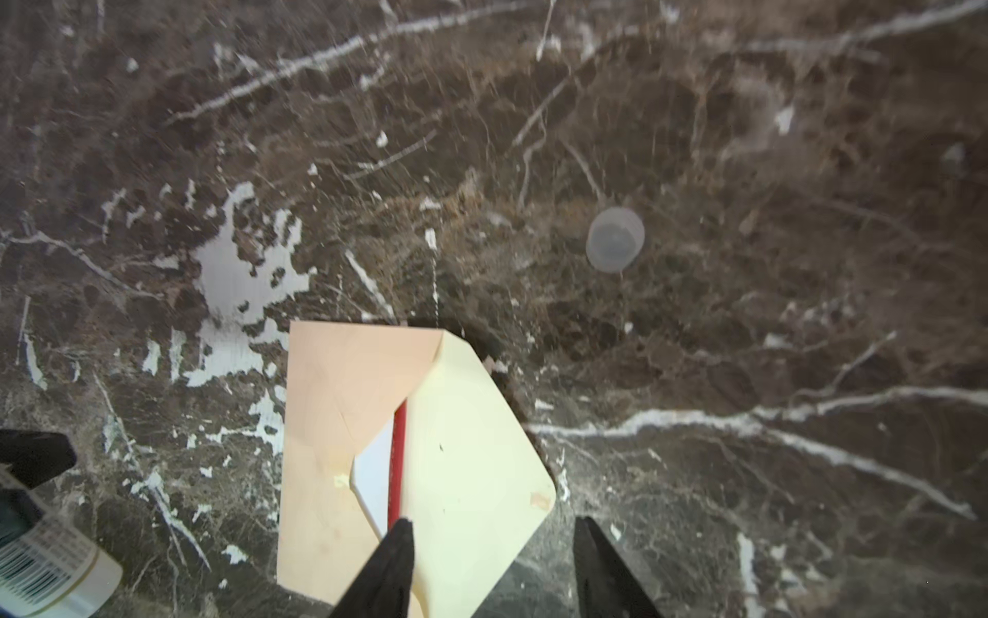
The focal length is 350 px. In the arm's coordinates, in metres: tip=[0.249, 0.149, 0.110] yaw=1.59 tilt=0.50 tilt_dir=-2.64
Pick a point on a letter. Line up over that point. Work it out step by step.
Letter: at (374, 470)
Spot straight below the gripper: (532, 401)
Error right in the picture: about -0.093 m
Error up in the picture: about -0.043 m
Picture right, in the arm's axes = (cos(yaw), sin(yaw)) = (cos(1.59), sin(1.59)) = (-0.019, 1.000)
Picture up, in the arm's axes = (-sin(yaw), cos(yaw)) = (-1.000, -0.019)
Move = error right * picture right + error up * picture up = -0.093 * (-0.019, 1.000) + (-0.043) * (-1.000, -0.019) = (0.045, -0.092) m
Goal = tip + move = (0.249, 0.149) + (0.045, -0.092) = (0.294, 0.057) m
Length of the move = sqrt(0.045^2 + (-0.092)^2) = 0.102 m
Lined up before moving (within 0.02 m)? 0.102 >= 0.02, so no
